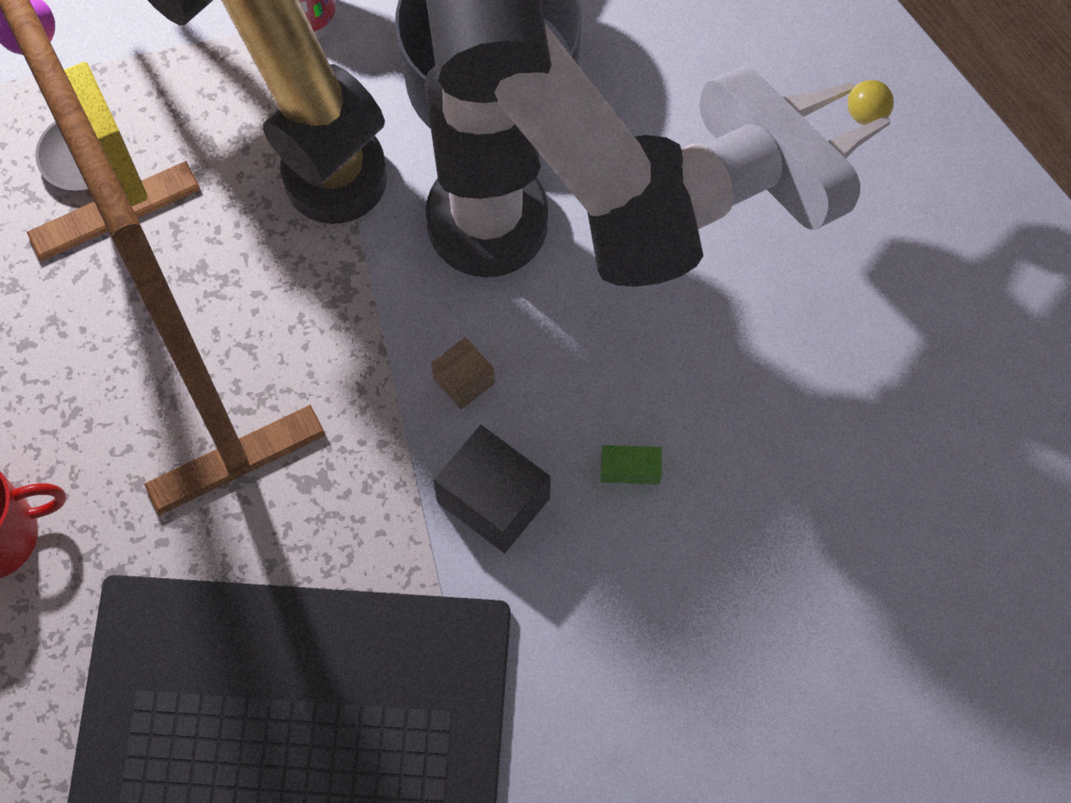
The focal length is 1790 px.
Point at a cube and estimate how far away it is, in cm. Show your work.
Position in the image: (463, 373)
Endpoints: (446, 351), (479, 393)
Size in pixels = sqrt((479 - 446)^2 + (393 - 351)^2) = 53 px
True size ≈ 4.7 cm
Distance = focal length * true size / size in pixels = 1790 * 4.7 / 53 = 158.7 cm
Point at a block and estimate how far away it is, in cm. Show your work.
Position in the image: (631, 464)
Endpoints: (600, 463), (661, 465)
Size in pixels = sqrt((661 - 600)^2 + (465 - 463)^2) = 61 px
True size ≈ 5.2 cm
Distance = focal length * true size / size in pixels = 1790 * 5.2 / 61 = 152.6 cm
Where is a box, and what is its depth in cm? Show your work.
Position in the image: (493, 488)
Endpoints: (452, 458), (532, 518)
Size in pixels = sqrt((532 - 452)^2 + (518 - 458)^2) = 100 px
True size ≈ 8.7 cm
Distance = focal length * true size / size in pixels = 1790 * 8.7 / 100 = 155.7 cm
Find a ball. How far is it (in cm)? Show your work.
Position in the image: (870, 102)
Endpoints: (848, 108), (891, 94)
Size in pixels = sqrt((891 - 848)^2 + (108 - 94)^2) = 45 px
True size ≈ 3.8 cm
Distance = focal length * true size / size in pixels = 1790 * 3.8 / 45 = 151.2 cm
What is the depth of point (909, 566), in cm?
154.4
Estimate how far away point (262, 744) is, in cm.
147.6
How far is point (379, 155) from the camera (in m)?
1.647
